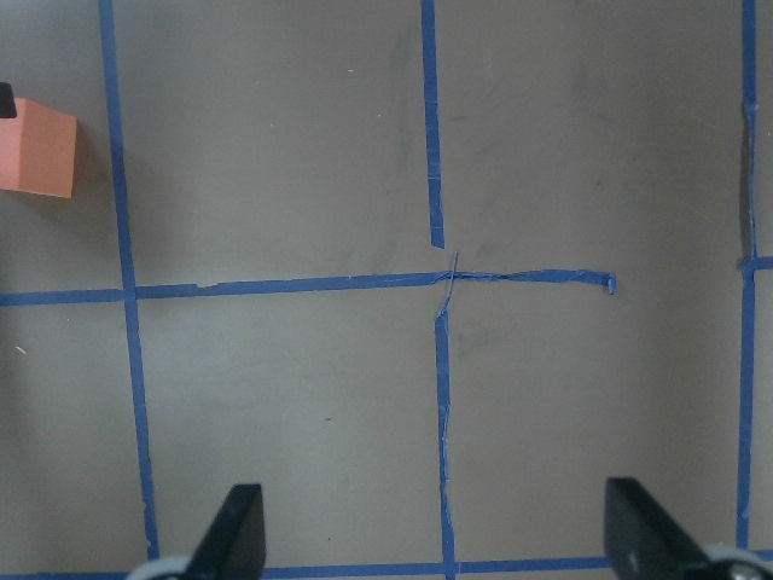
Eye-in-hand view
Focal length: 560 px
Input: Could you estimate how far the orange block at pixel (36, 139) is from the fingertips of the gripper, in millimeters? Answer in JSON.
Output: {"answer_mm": 381}
